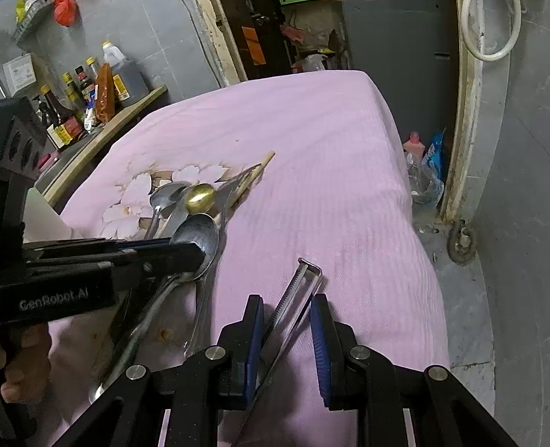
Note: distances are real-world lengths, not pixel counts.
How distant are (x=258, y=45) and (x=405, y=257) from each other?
1471 millimetres

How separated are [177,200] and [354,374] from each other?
0.190 m

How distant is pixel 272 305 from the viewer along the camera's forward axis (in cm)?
13.3

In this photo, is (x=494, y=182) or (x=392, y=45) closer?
(x=494, y=182)

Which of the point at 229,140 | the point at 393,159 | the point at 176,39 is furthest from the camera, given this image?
the point at 176,39

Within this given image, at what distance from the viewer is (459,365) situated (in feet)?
1.909

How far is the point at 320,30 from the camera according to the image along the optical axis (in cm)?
146.0

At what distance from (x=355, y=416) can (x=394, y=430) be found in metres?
0.054

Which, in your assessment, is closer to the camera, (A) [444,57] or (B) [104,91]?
(B) [104,91]

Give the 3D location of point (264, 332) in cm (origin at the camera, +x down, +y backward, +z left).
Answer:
(5.3, -12.0, 0.5)

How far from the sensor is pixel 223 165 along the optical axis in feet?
0.829

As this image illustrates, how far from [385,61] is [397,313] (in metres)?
1.075

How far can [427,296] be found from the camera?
0.122 metres

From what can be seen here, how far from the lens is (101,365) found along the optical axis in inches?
5.03

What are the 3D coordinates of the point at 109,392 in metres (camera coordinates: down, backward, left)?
(0.049, -0.053, 0.050)

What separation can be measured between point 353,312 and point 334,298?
0.013m

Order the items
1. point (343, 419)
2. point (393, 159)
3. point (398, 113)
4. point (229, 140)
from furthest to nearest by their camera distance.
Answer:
1. point (398, 113)
2. point (229, 140)
3. point (393, 159)
4. point (343, 419)

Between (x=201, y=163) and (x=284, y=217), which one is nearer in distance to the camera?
(x=284, y=217)

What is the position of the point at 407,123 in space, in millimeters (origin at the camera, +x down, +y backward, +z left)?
(-464, -1025, -599)

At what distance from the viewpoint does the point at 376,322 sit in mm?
112

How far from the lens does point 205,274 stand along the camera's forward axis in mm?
158

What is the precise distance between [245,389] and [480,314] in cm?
96.0

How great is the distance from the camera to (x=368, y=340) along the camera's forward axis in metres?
0.107
